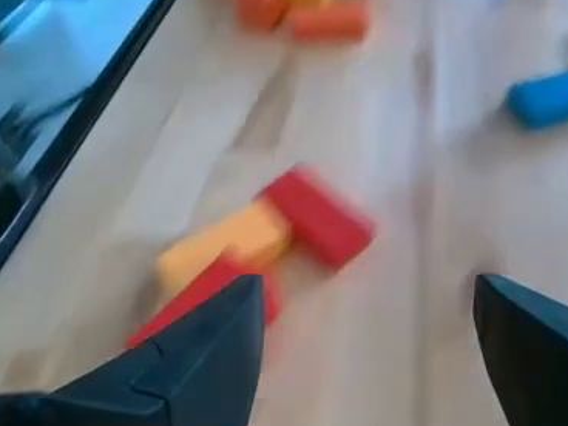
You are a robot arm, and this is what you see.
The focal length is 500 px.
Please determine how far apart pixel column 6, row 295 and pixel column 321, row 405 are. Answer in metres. 0.172
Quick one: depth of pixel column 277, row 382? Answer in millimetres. 217
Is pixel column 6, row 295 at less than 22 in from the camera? Yes
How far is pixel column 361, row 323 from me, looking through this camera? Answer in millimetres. 228
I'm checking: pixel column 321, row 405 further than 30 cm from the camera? No
